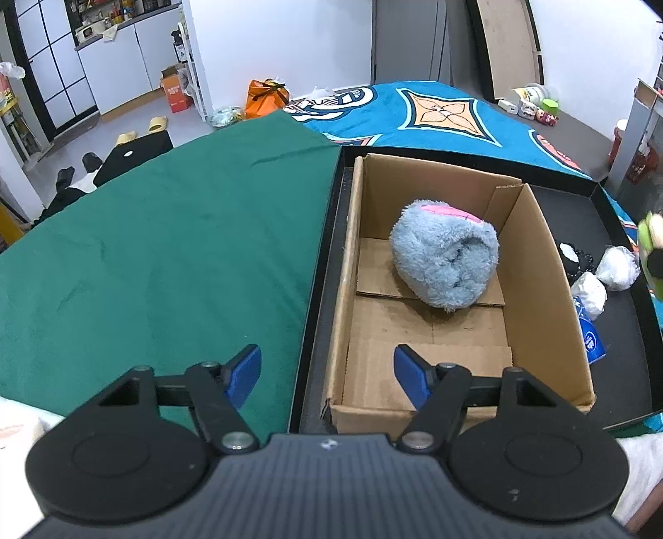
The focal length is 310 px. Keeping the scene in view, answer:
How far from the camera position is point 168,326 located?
0.278 meters

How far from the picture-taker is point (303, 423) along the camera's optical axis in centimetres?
20.3

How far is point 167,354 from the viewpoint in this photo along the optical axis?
10.23 inches

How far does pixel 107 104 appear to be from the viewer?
68.17 inches

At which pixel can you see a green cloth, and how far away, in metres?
(166,249), 0.339 metres

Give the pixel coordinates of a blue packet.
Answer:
(591, 338)

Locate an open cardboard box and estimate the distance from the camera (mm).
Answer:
[543, 265], 186 mm

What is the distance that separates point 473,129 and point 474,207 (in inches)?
12.72

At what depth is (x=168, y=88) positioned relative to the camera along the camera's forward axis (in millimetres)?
1513

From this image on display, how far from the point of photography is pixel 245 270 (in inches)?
12.34

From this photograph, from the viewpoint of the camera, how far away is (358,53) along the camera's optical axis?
1360mm

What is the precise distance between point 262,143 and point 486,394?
1.568ft

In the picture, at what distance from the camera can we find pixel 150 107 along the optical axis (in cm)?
180.7

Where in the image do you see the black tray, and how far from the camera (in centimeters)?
(580,207), 33.7 centimeters

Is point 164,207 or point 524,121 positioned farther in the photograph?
point 524,121

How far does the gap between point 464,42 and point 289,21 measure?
0.935 meters

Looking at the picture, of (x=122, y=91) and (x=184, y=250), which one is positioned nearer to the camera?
(x=184, y=250)

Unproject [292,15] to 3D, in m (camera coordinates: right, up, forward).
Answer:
(-0.161, 1.211, 1.052)

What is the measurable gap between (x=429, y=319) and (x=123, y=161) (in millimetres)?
1153

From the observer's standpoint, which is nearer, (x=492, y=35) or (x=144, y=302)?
(x=144, y=302)

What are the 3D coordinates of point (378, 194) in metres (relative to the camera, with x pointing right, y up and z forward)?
(0.045, 0.071, 0.264)
